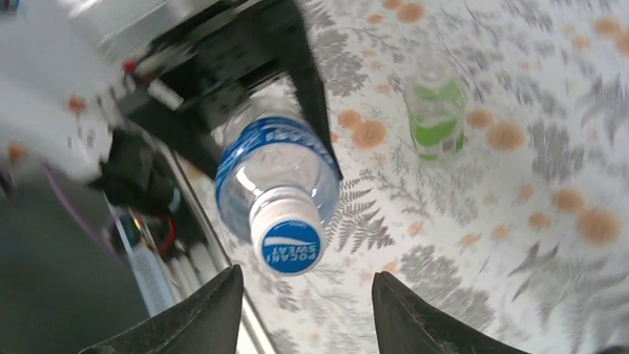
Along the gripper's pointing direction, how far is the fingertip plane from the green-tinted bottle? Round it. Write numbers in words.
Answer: Twenty-eight centimetres
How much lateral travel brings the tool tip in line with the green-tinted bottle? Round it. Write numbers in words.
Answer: Thirteen centimetres to the right
